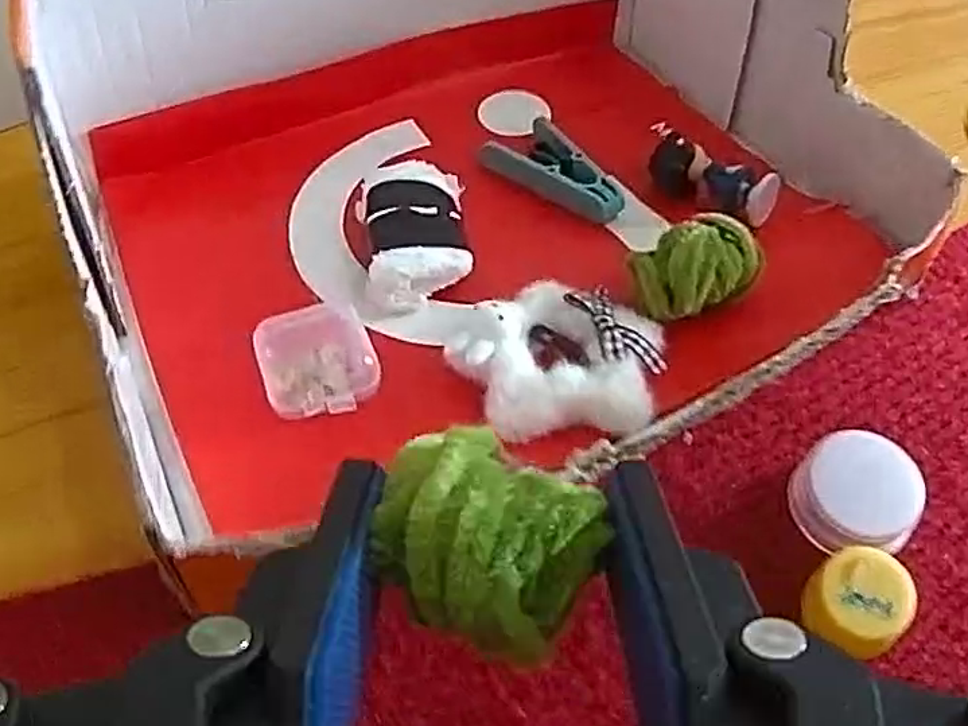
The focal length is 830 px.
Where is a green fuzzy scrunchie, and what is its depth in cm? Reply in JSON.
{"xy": [485, 539], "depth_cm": 9.9}
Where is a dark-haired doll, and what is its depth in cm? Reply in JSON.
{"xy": [708, 177], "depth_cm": 30.8}
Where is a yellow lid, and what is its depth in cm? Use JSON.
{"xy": [859, 598], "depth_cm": 18.8}
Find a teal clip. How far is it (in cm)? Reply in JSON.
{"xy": [554, 177], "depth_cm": 31.2}
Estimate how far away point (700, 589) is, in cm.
8.8
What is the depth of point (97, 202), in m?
0.304
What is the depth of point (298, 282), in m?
0.281
